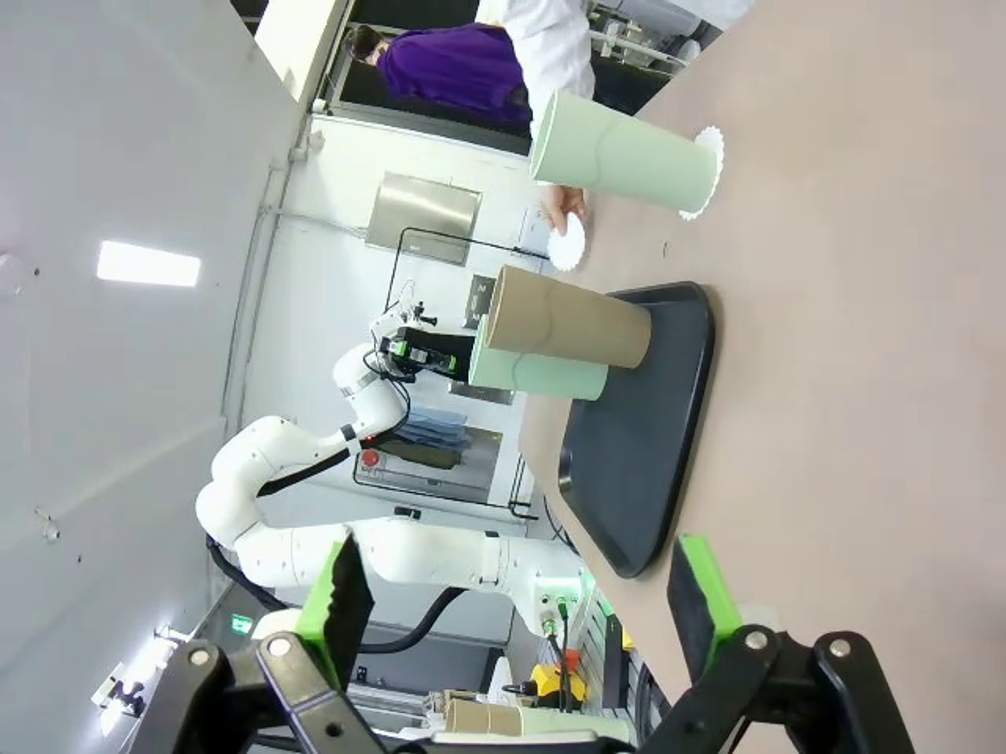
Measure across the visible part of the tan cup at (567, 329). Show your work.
Physical size: about 6.9 cm
Opposite edges: (561, 357), (578, 288)
Size in the image = sqrt((578 - 561)^2 + (357 - 288)^2) = 71 px
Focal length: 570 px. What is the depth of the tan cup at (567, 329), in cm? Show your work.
Depth = focal length * physical size / size in the image = 570 * 6.9 / 71 = 55.4 cm
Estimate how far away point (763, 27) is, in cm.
39.6
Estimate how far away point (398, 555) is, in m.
0.899
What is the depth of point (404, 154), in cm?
417.9
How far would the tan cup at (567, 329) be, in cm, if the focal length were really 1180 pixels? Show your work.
Depth = focal length * physical size / size in the image = 1180 * 6.9 / 71 = 114.7 cm
